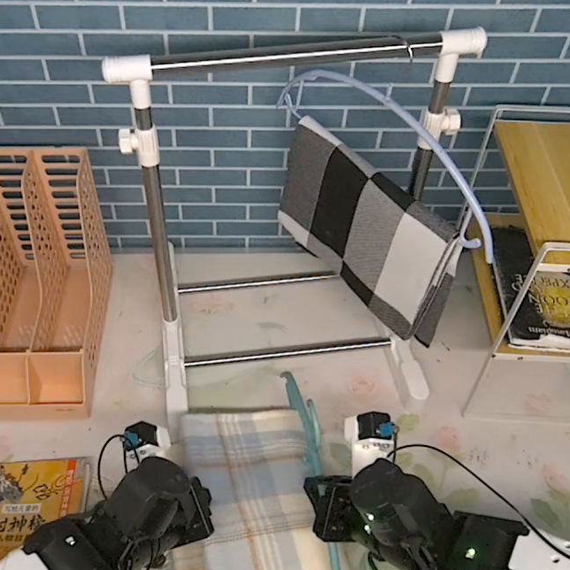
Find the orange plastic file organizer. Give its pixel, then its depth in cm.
(43, 285), 104.2 cm
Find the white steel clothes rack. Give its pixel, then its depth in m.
(173, 357), 1.032 m
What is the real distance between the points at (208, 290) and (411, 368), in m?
0.377
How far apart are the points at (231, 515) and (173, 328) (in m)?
0.351
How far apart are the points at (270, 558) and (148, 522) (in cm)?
22.4
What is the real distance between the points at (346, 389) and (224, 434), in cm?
24.4
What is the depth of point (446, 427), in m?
1.001
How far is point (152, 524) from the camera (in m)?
0.635
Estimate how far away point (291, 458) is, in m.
0.889
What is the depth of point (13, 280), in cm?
114.1
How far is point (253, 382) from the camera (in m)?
1.050
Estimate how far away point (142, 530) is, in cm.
63.3
